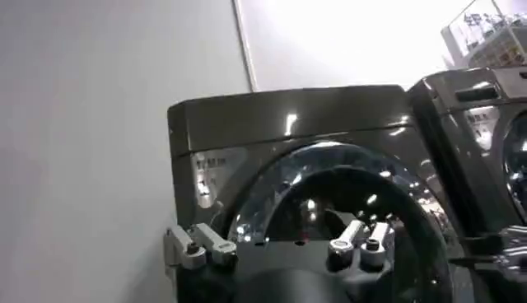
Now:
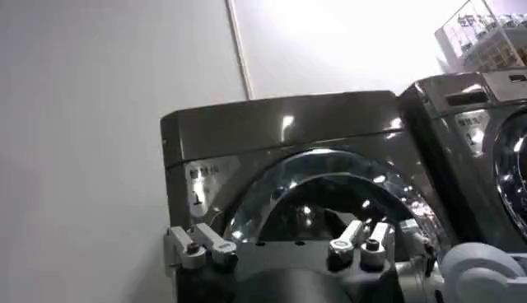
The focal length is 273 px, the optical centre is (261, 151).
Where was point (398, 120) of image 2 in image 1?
[406, 115]
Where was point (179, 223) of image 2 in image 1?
[185, 215]
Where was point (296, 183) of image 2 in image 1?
[302, 176]
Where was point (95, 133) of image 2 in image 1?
[98, 126]
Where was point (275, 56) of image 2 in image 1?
[280, 52]
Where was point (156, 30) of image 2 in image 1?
[160, 23]
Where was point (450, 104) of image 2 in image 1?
[460, 100]
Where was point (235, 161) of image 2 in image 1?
[242, 153]
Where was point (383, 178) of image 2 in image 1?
[390, 172]
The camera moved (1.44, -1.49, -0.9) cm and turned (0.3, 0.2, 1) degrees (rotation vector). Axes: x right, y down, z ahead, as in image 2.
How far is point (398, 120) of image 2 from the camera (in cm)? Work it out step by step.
Same point in image 1: (406, 115)
Lens distortion: small
Corrected for the turn = (406, 115) rotated by (-0.3, -0.2, -1) degrees = (404, 114)
Disparity in x = 404 - 398 = 6 px, too small to triangulate
Depth ~ 75.7 cm
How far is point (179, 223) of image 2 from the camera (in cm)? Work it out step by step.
Same point in image 1: (185, 215)
Lens distortion: small
Corrected for the turn = (185, 215) rotated by (-0.3, -0.2, -1) degrees = (185, 218)
Disparity in x = 185 - 179 = 6 px, too small to triangulate
Depth ~ 56.1 cm
